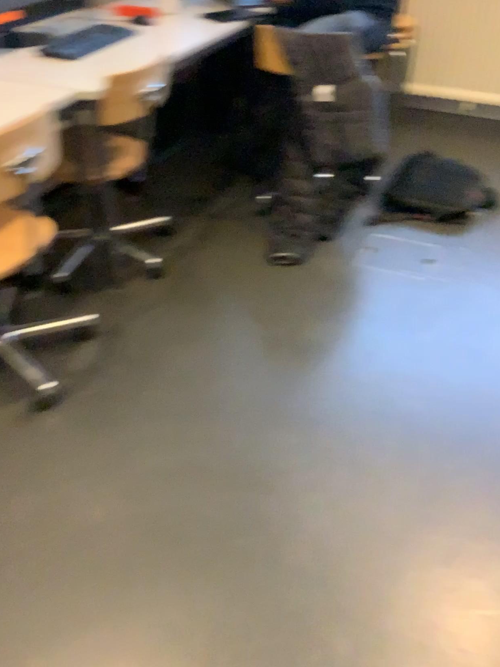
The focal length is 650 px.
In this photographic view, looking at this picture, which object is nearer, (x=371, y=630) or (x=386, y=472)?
(x=371, y=630)

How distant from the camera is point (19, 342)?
2151 mm

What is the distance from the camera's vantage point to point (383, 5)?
2919 millimetres

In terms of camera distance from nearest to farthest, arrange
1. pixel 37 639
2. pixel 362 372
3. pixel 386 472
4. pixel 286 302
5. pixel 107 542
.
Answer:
pixel 37 639
pixel 107 542
pixel 386 472
pixel 362 372
pixel 286 302

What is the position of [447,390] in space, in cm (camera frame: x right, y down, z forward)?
(61, 18, 201)

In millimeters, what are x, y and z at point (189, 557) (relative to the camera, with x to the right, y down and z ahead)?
(-143, 528, 1549)

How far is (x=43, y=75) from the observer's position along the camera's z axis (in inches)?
86.1

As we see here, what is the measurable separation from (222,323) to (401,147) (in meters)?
1.98

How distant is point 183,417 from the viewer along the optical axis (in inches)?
75.6

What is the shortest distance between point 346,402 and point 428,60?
8.92 feet

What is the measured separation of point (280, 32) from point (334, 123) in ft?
1.39

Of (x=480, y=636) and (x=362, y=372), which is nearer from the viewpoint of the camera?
(x=480, y=636)

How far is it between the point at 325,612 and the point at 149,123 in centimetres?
158

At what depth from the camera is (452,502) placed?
1.67 meters

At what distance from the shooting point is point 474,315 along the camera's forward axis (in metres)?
2.33

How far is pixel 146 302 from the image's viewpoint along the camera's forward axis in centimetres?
239

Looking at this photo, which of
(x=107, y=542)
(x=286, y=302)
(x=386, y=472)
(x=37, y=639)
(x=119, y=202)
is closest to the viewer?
(x=37, y=639)

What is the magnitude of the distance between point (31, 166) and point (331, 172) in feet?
4.52

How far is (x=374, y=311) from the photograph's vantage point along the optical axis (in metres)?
2.35

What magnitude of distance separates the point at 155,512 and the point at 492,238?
74.3 inches

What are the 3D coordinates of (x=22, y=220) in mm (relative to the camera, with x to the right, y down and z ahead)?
(-649, -321, 1853)

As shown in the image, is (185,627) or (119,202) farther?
(119,202)

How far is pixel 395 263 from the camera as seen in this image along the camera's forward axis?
8.57 ft
